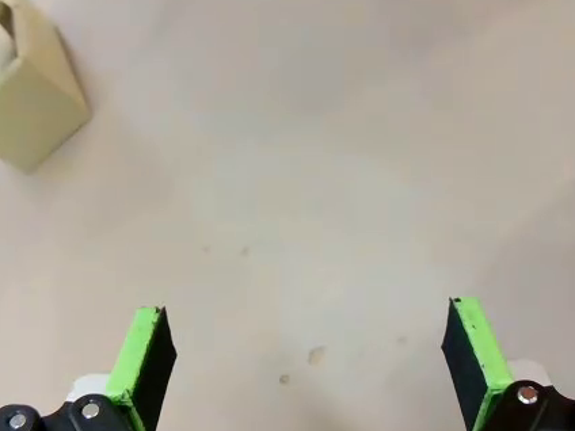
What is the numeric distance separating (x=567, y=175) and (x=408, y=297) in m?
0.121

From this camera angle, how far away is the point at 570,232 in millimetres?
253

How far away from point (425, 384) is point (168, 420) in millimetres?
156

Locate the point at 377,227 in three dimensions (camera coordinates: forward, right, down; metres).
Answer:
(0.289, 0.053, 0.007)

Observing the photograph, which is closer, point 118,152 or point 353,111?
point 353,111

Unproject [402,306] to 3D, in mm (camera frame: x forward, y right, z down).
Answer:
(269, 64, 52)

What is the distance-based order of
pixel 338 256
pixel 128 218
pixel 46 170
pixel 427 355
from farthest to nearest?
pixel 46 170, pixel 128 218, pixel 338 256, pixel 427 355

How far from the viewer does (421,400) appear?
0.248 meters

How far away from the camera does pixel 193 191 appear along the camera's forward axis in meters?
0.336

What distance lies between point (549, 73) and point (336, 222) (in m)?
0.175

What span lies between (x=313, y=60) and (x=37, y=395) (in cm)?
32.1

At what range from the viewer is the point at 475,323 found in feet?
0.395

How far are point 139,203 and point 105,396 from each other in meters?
0.260

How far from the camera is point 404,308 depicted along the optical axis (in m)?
0.268

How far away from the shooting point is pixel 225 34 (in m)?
0.380

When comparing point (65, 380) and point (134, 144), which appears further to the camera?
point (134, 144)

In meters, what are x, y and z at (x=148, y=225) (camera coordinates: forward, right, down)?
(0.337, -0.097, 0.008)

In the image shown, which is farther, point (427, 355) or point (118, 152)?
point (118, 152)

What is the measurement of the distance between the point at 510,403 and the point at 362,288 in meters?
0.188

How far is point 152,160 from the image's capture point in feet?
1.169

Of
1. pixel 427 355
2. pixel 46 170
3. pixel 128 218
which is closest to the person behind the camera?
pixel 427 355

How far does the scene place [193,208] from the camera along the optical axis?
13.05 inches

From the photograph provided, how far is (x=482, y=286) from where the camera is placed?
0.850 feet
